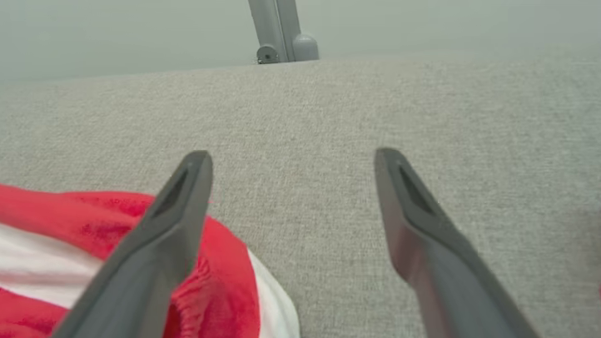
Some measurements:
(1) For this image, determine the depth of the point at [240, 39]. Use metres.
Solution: Looks like 0.645 metres.
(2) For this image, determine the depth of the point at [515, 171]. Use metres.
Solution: Looks like 0.216 metres.
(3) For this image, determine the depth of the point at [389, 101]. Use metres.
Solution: Looks like 0.278 metres.
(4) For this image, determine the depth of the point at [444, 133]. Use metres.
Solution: Looks like 0.244 metres.
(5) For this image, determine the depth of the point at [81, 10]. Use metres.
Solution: Looks like 0.644 metres.
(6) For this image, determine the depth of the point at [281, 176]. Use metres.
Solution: Looks like 0.234 metres.
